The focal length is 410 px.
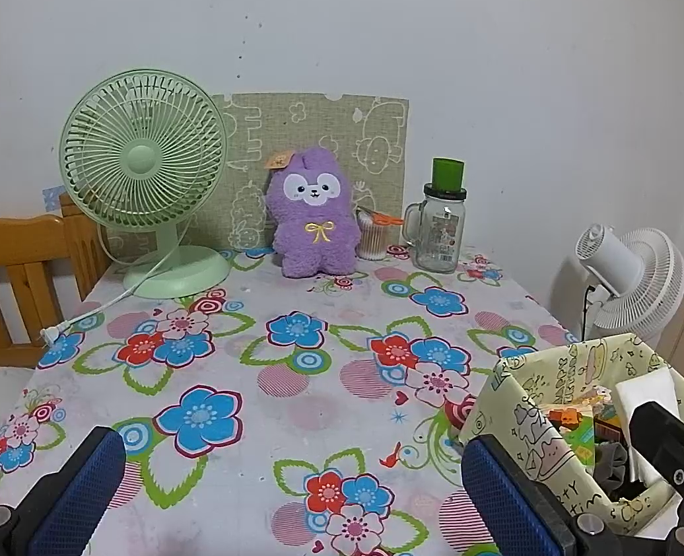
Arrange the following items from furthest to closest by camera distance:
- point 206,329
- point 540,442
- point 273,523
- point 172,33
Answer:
point 172,33 > point 206,329 > point 273,523 > point 540,442

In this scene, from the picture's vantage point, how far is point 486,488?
0.092m

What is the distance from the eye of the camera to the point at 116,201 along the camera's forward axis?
446mm

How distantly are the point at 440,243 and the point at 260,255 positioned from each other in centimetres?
31.4

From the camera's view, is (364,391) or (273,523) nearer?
(273,523)

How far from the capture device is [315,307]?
21.81 inches

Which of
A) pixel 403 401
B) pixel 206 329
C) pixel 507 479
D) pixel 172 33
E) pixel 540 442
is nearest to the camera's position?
pixel 507 479

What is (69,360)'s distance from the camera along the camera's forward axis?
1.311 feet

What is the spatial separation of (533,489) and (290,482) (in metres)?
0.255

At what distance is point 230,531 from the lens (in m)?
0.242

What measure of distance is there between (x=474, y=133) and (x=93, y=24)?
0.741m

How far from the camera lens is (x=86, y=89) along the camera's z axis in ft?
1.831

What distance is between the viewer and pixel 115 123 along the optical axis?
41.2cm

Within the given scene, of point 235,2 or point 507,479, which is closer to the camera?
point 507,479

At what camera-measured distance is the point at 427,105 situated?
2.332ft

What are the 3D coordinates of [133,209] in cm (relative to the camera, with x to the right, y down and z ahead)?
(-26.2, -9.2, 46.4)

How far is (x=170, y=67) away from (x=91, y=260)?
37.8 centimetres

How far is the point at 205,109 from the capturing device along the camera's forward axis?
45.6 cm

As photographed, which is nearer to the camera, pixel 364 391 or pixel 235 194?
pixel 364 391

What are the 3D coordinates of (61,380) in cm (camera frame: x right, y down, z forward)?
(-31.4, 11.0, 36.7)

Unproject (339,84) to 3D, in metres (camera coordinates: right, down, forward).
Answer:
(0.003, -0.345, 0.666)

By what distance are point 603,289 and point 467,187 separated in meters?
0.390

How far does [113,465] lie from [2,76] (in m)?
0.815
